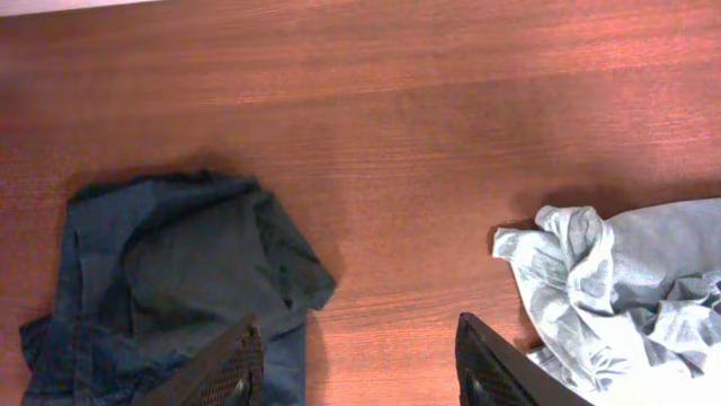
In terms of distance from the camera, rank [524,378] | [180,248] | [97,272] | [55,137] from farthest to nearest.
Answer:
[55,137] > [97,272] > [180,248] > [524,378]

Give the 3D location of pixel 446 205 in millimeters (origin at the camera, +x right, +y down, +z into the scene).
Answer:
(98, 3, 424)

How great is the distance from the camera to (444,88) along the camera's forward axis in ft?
1.43

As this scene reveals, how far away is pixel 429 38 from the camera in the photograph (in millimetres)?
442

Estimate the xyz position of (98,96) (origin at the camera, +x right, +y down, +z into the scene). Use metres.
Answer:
(-0.336, -0.136, 0.461)

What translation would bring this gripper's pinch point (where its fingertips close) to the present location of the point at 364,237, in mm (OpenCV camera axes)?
(3, 6, 331)

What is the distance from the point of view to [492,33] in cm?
43.8

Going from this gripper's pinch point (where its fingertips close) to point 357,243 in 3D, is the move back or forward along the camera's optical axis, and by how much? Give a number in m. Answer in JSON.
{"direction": "forward", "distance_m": 0.331}

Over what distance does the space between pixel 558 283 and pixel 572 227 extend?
6.6cm

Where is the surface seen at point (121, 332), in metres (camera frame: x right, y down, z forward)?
(-0.255, 0.136, 0.383)

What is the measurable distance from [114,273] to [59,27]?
0.34 meters

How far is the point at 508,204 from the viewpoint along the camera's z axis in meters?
0.42

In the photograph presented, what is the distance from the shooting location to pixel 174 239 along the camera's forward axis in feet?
1.19

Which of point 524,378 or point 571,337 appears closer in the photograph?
point 524,378

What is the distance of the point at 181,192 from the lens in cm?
39.5

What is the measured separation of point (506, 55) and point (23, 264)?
64.1cm

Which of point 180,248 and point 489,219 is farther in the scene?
point 489,219

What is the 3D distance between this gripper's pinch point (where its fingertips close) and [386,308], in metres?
0.34

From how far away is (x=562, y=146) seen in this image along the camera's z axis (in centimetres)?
42.3

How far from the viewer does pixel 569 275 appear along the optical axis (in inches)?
15.26

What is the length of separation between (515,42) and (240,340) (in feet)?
1.54

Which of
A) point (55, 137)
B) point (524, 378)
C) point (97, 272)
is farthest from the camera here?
point (55, 137)

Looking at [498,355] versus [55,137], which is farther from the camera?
[55,137]

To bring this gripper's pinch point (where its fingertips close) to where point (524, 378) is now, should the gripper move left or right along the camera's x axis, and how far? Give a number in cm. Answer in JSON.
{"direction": "right", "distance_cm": 2.9}

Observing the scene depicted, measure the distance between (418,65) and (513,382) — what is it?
0.43 metres

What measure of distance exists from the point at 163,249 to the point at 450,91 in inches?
14.16

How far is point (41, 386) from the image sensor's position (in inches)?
14.99
